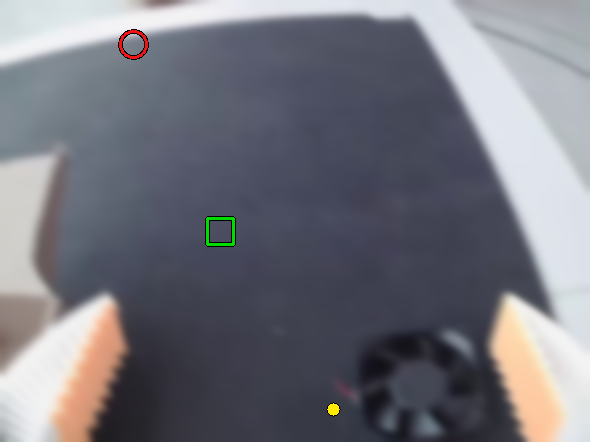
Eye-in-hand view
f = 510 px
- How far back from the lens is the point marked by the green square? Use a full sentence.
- The depth of the point marked by the green square is 493 millimeters.
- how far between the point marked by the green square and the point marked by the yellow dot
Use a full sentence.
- Taking depth into account, the point marked by the green square and the point marked by the yellow dot are 212 millimeters apart.
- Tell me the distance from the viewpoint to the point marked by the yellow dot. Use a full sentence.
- In this image, the depth of the point marked by the yellow dot is roughly 367 millimeters.
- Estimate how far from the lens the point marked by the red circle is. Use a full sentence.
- In camera coordinates, the point marked by the red circle has a depth of 811 millimeters.
